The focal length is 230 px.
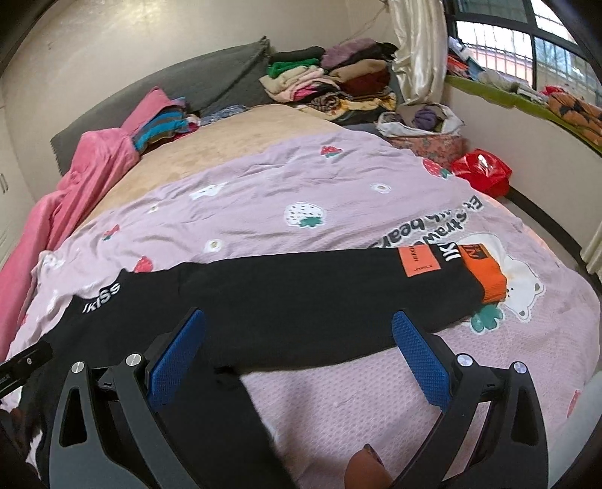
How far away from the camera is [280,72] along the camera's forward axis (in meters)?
1.243

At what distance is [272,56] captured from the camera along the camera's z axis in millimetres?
1199

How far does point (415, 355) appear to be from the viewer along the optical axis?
8.3cm

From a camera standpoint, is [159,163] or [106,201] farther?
[159,163]

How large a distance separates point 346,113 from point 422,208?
1.323 meters

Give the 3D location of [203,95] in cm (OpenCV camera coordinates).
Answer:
(-76.0, -121.0, 143.3)

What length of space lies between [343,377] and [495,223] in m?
0.311

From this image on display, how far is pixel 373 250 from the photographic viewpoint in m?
0.274

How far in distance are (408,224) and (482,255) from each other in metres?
0.112

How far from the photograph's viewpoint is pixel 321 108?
4.242ft

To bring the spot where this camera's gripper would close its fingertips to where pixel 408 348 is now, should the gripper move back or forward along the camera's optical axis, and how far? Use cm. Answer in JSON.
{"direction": "back", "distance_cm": 3.8}

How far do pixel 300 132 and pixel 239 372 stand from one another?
2.595 feet

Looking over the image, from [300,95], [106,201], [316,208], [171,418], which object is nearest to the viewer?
[171,418]

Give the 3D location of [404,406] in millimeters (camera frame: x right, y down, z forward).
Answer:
(80, 120, 130)

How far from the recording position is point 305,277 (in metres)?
0.255

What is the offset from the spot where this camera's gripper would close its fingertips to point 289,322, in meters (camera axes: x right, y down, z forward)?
(-0.010, 0.036, 0.085)

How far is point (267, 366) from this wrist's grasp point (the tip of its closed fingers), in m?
0.096

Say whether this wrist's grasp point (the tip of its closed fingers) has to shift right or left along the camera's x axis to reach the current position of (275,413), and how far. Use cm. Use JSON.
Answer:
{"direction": "left", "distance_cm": 2.1}

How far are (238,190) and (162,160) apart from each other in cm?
78.9

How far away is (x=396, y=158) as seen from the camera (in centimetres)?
44.9

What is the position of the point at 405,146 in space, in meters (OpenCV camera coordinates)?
(0.630, -0.596, 1.176)

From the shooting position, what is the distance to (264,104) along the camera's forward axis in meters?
1.635

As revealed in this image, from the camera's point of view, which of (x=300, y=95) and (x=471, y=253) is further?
(x=300, y=95)

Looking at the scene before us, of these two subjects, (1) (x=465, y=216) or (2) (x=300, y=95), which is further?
(2) (x=300, y=95)

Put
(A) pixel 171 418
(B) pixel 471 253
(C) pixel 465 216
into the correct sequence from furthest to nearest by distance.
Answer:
1. (C) pixel 465 216
2. (B) pixel 471 253
3. (A) pixel 171 418

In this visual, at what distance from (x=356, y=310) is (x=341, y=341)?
37 millimetres

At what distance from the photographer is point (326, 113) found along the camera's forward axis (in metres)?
1.310
